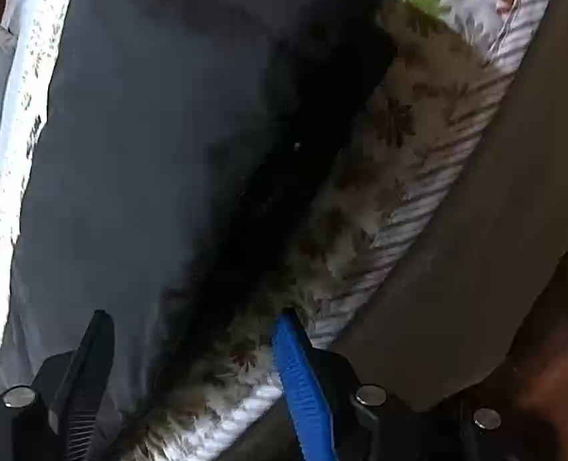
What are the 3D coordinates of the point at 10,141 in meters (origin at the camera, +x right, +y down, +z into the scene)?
(-0.516, -0.171, 0.642)

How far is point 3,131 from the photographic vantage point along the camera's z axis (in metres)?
0.762

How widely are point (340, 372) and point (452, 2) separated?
0.350 feet

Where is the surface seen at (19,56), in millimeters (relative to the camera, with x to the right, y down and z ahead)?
(-574, -397, 714)

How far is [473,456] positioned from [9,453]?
0.085 metres

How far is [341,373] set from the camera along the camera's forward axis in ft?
0.305

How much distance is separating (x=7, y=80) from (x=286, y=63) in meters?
1.075

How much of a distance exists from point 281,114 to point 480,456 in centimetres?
9.0

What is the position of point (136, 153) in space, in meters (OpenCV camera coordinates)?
(-0.051, -0.027, 0.134)

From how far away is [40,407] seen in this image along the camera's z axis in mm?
67

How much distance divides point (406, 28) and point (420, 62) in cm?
1.2

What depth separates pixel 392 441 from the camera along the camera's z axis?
68mm

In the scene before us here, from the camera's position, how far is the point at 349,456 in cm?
7.0

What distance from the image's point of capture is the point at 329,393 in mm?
85

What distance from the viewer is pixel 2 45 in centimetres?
79.8

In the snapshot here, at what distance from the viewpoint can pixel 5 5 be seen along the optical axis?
134.0cm

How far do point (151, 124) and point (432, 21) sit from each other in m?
0.096

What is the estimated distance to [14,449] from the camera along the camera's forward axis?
0.053m
